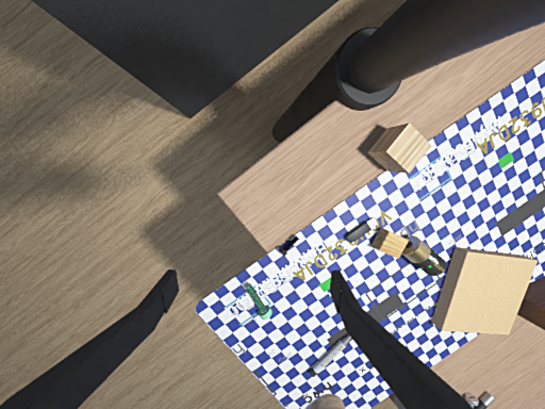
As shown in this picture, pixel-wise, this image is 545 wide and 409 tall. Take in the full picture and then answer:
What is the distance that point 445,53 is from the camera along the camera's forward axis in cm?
16.1

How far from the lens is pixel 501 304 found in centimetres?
37.0

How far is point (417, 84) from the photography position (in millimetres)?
308

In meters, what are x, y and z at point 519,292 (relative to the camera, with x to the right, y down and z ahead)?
(0.404, 0.143, 0.370)

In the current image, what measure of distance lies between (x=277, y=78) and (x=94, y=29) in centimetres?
67.9

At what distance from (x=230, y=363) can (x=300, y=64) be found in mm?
1350

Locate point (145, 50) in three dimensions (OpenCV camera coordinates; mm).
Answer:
(-213, -258, 379)

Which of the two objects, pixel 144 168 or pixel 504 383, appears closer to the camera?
pixel 504 383

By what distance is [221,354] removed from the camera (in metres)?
1.068

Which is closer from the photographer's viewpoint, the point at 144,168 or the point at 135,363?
the point at 144,168

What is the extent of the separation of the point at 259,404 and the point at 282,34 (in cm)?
162.8

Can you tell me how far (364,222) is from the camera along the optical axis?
1.085 feet

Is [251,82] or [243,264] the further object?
[243,264]

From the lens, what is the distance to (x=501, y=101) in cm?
32.5

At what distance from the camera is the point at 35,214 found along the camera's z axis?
2.802 ft

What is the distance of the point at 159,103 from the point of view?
0.832 m

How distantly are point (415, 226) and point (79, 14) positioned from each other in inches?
20.21

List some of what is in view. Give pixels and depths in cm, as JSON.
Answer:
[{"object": "box", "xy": [482, 291], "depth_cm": 36.0}, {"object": "bolt", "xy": [288, 246], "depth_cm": 31.9}, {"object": "block", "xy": [400, 148], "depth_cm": 27.5}, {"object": "USB stick", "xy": [360, 230], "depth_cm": 32.8}, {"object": "marker", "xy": [329, 356], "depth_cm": 36.2}, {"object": "battery", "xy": [424, 257], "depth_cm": 32.1}]
